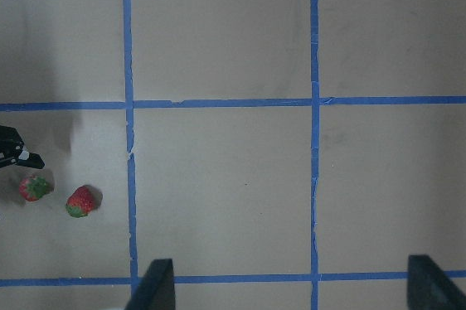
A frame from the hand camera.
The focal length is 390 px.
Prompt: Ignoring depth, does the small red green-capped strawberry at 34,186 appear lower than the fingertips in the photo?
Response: No.

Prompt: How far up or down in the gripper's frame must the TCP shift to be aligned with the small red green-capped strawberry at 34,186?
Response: Down 50 mm.

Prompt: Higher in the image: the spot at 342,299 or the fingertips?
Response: The fingertips.

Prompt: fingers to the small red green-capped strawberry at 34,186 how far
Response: 438 mm.

